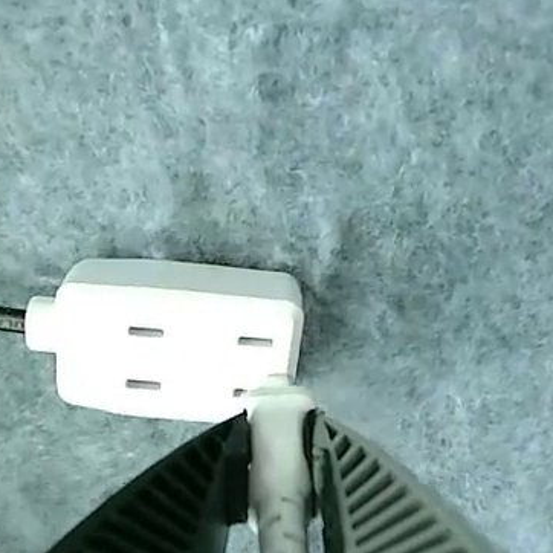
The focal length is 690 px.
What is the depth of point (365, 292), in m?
0.155
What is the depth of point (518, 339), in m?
0.156
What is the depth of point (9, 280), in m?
0.163
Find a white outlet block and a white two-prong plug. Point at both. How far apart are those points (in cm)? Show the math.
White outlet block: at (176, 346), depth: about 14.2 cm
White two-prong plug: at (278, 468), depth: about 12.7 cm
Difference across the image: about 3.1 cm
Depth difference = 14.2 - 12.7 = 1.5 cm
Total distance = sqrt(difference across the image^2 + depth difference^2) = sqrt(3.1^2 + 1.5^2) = 3.4 cm
